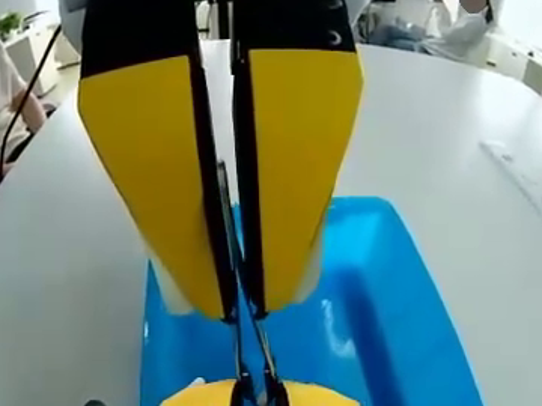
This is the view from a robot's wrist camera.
<question>Using depth, how far is the spot at pixel [44, 187] from the container located at [417, 352]?
A: 60 cm
B: 32 cm</question>
<answer>B: 32 cm</answer>
<question>What's the depth to the spot at pixel [44, 187]?
A: 25 cm
B: 51 cm
C: 103 cm
D: 12 cm</question>
<answer>A: 25 cm</answer>
<question>From the camera's viewpoint, is the spot at pixel [426, 167] closer in than the container located at [417, 352]?
A: No
B: Yes</question>
<answer>A: No</answer>
<question>Say how far the spot at pixel [33, 286] is from the spot at pixel [107, 226].
A: 7 cm
B: 1 cm
C: 2 cm
D: 4 cm</question>
<answer>A: 7 cm</answer>
<question>depth check: the spot at pixel [15, 385] vs the spot at pixel [33, 286], which is farther
A: the spot at pixel [33, 286]
B: the spot at pixel [15, 385]</question>
<answer>A: the spot at pixel [33, 286]</answer>
<question>Based on this photo, what's the distance between the spot at pixel [15, 385] and the spot at pixel [62, 142]?
A: 28 cm
B: 45 cm</question>
<answer>A: 28 cm</answer>
<question>which of the spot at pixel [107, 226] and the spot at pixel [91, 271] does the camera see from farther away
A: the spot at pixel [107, 226]
B: the spot at pixel [91, 271]</question>
<answer>A: the spot at pixel [107, 226]</answer>
